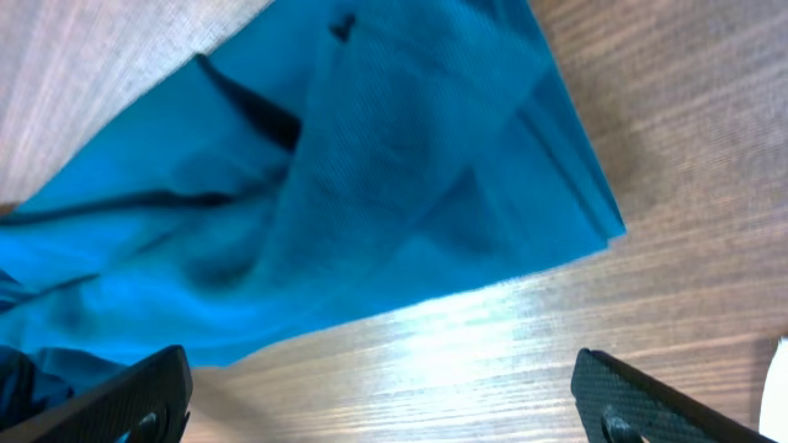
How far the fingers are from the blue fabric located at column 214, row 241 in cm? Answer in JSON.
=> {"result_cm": 13.6}
